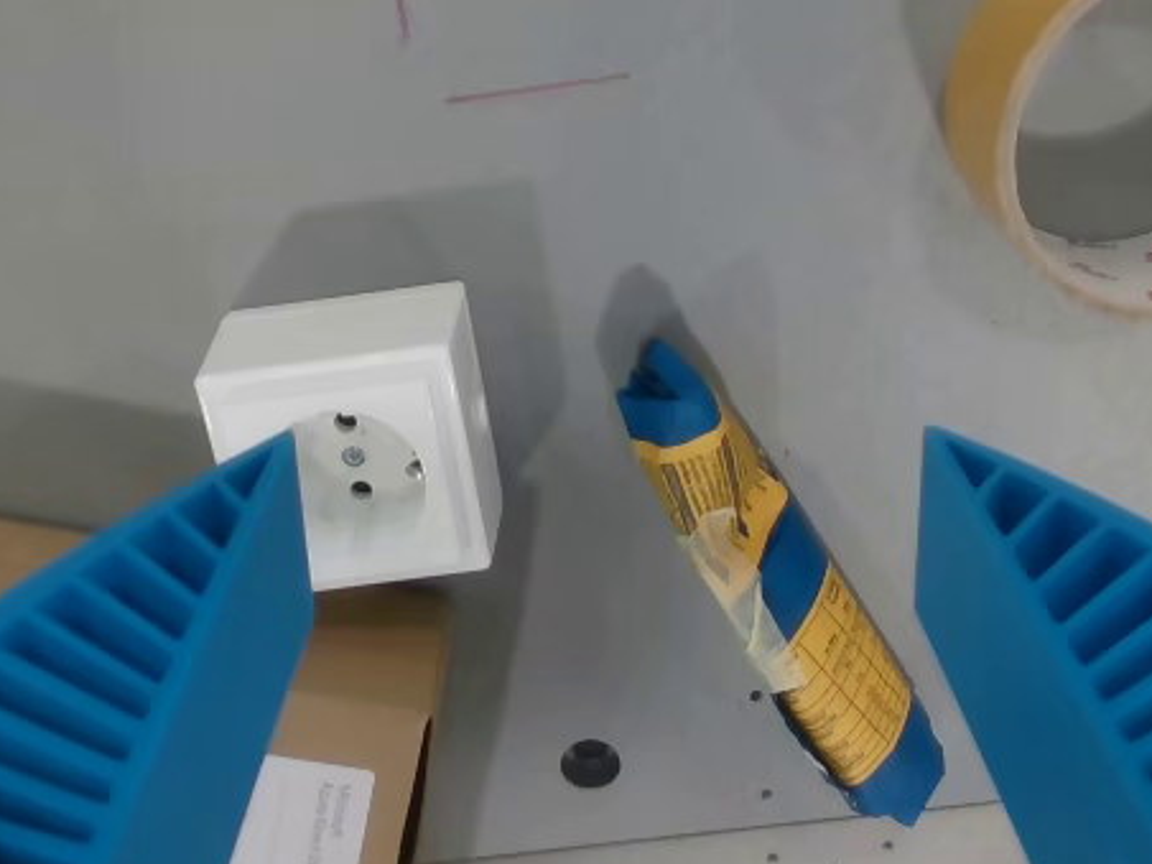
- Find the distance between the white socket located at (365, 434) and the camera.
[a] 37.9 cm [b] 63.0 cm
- a
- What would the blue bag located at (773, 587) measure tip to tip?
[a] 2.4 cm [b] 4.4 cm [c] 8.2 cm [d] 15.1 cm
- d
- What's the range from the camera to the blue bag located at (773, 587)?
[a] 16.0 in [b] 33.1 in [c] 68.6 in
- a
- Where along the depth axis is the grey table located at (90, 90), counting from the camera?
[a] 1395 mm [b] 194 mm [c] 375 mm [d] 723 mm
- c
